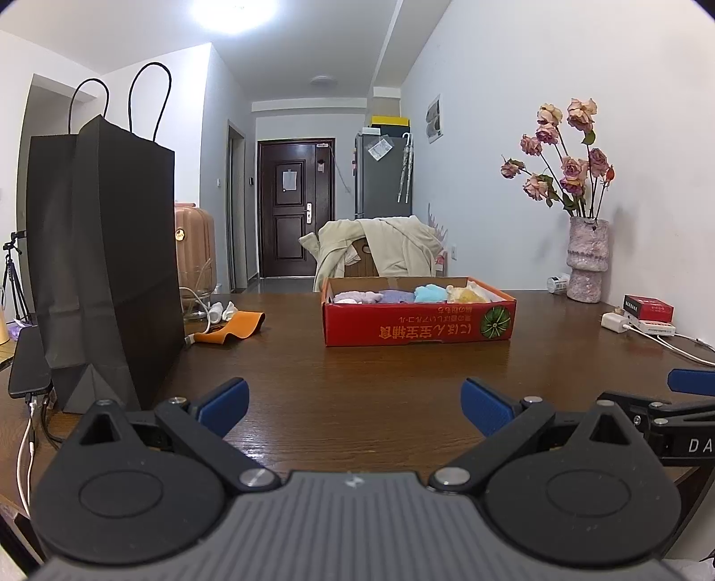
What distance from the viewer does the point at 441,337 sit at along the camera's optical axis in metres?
0.514

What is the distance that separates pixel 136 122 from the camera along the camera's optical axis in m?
2.284

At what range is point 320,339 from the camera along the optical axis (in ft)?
1.785

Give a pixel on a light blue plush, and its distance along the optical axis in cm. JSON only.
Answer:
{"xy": [429, 292], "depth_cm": 64.3}

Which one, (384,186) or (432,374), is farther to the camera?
(384,186)

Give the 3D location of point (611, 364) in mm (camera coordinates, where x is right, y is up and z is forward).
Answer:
(401, -103, 407)

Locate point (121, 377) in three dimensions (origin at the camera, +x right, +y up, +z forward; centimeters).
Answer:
(-24.4, -8.2, 27.7)

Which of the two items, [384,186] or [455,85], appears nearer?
[455,85]

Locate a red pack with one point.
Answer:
(648, 307)

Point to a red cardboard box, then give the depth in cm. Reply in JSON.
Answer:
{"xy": [420, 326], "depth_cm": 50.7}

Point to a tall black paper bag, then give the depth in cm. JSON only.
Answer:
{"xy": [102, 263], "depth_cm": 25.0}

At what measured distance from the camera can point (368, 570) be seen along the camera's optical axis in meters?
0.036

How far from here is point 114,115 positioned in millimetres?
2225

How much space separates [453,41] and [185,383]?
93.86 inches

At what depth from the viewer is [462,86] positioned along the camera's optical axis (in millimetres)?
1674

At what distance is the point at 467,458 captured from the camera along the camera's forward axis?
65 millimetres

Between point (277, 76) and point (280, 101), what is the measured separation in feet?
2.736

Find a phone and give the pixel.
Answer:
[28, 366]

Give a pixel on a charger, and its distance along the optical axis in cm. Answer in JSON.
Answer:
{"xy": [616, 322], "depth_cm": 52.8}

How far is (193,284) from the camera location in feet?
2.118

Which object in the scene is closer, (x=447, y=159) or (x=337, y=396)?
(x=337, y=396)

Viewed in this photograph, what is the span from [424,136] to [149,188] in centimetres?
269.6

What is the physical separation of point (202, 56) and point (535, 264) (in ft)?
10.315
